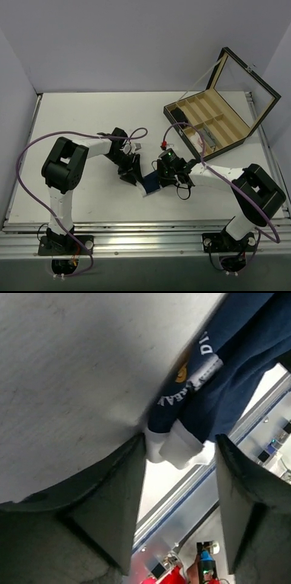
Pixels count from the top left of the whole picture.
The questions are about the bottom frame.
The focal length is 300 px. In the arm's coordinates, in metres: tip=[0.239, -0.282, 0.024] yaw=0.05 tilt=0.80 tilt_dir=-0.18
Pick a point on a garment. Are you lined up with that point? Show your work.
Garment: at (253, 333)
Spot straight below the gripper: (180, 439)
Error right in the image ~ 0.046 m
Error up in the image ~ 0.041 m
Image right, in the arm's axes = (cos(yaw), sin(yaw)) = (cos(0.05), sin(0.05)) = (0.999, 0.050)
Image up, in the arm's axes = (-sin(yaw), cos(yaw)) = (-0.050, 0.999)
Move = error right * image right + error up * image up = 0.046 * (0.999, 0.050) + 0.041 * (-0.050, 0.999) = (0.044, 0.043) m
New position = tip + move = (0.239, -0.282) + (0.044, 0.043) = (0.283, -0.239) m
Length of the move = sqrt(0.044**2 + 0.043**2) = 0.062 m
Lined up (within 0.02 m)? 0.062 >= 0.02, so no
